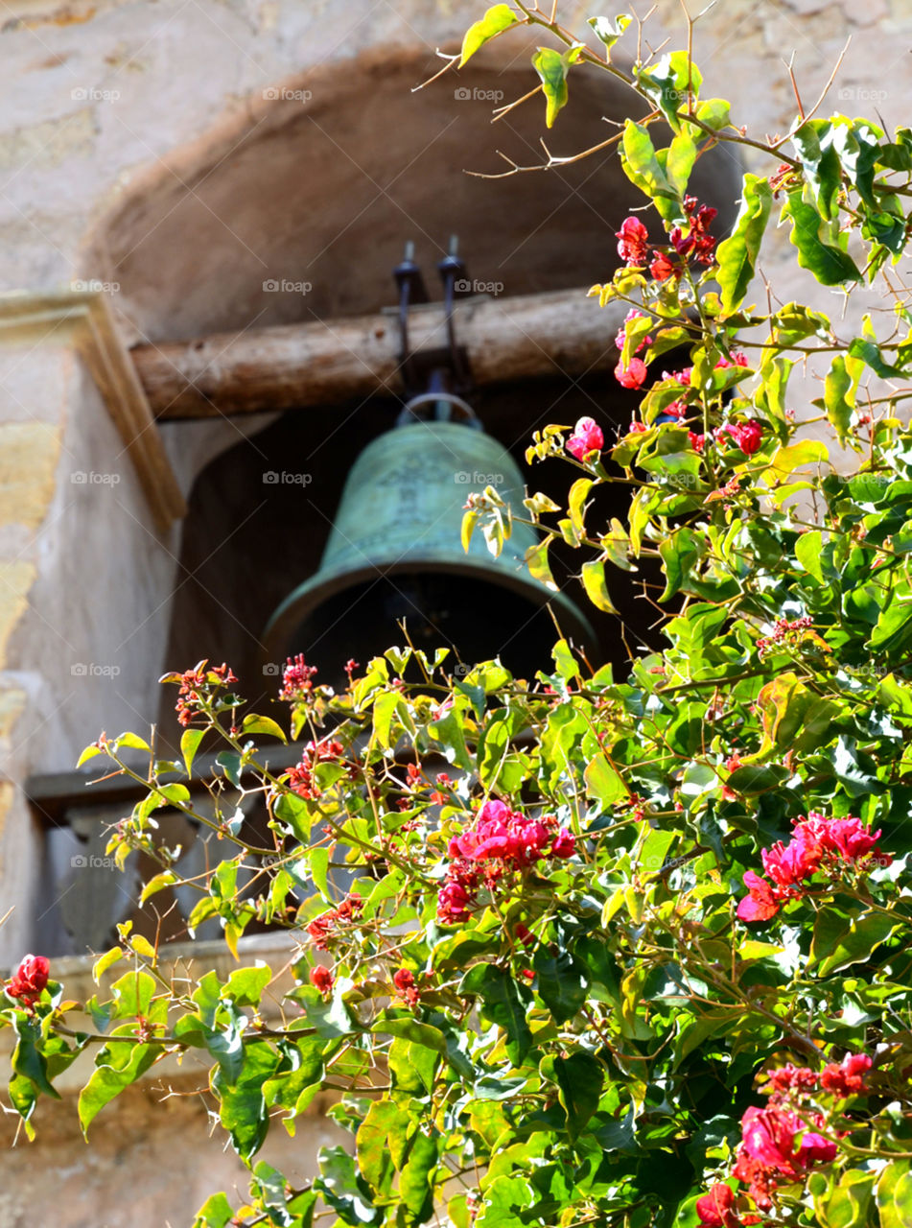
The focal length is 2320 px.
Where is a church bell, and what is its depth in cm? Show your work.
Position in the image: (426, 553)
Endpoints: (411, 641), (456, 262)
Apparent size = √((456 - 411)² + (641 - 262)²) = 382 px
Real size ≈ 68.7 cm
Depth = focal length · real size / apparent size = 2320 · 68.7 / 382 = 417.2 cm
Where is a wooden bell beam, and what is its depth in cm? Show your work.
Position in the image: (373, 355)
Endpoints: (141, 381), (620, 325)
Apparent size = √((620 - 141)² + (381 - 325)²) = 482 px
Real size ≈ 97.5 cm
Depth = focal length · real size / apparent size = 2320 · 97.5 / 482 = 469.3 cm
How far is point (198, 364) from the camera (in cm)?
472.5
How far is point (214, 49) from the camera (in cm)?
490.4
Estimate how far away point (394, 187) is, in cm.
510.4
